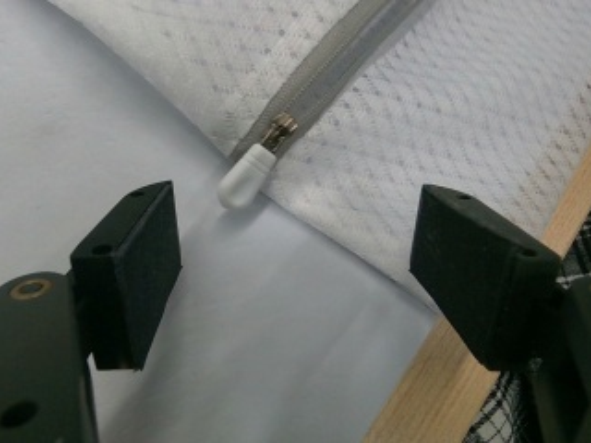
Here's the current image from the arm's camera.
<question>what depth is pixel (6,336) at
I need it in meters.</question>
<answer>approximately 0.056 meters</answer>
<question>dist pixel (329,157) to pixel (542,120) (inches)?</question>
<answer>approximately 3.7 inches</answer>
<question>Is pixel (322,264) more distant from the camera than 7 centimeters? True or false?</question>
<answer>true</answer>
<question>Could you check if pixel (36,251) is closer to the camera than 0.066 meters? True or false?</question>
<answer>false</answer>
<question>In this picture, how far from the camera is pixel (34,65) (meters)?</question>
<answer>approximately 0.125 meters</answer>
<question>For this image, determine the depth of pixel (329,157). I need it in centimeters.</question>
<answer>approximately 13.8 centimeters</answer>
